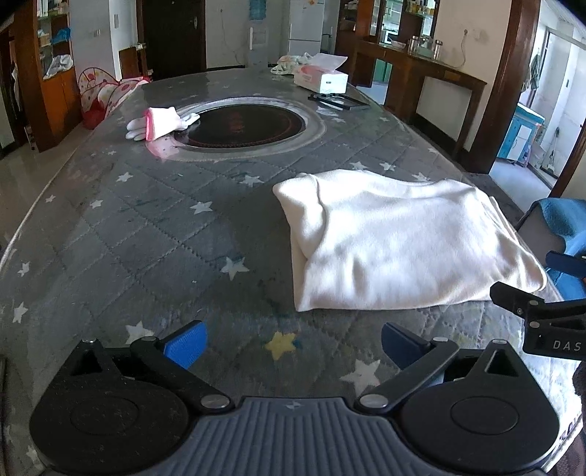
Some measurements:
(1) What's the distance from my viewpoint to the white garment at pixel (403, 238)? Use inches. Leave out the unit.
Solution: 8.9
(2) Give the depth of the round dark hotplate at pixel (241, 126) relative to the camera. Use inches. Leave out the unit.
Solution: 16.7
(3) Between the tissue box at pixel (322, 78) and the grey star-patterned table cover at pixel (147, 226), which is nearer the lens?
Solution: grey star-patterned table cover
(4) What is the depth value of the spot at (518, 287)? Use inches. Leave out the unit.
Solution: 8.0
